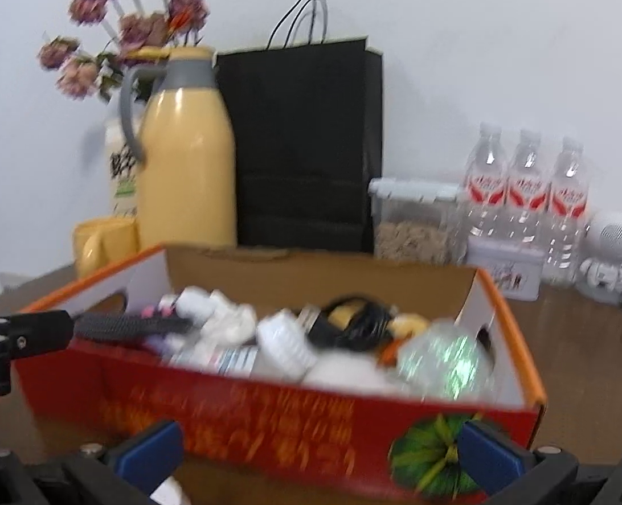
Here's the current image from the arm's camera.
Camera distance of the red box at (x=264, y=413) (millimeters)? 192 mm, roughly.
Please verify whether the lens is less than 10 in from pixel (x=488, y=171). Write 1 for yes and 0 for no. 0
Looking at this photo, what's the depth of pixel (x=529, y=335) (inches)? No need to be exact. 16 in or so.
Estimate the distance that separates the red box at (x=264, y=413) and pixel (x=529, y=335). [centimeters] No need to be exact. Around 33 cm, point to point.
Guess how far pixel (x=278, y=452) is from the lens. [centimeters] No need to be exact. 20 cm from the camera.
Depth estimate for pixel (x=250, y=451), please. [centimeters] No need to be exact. About 20 cm from the camera.
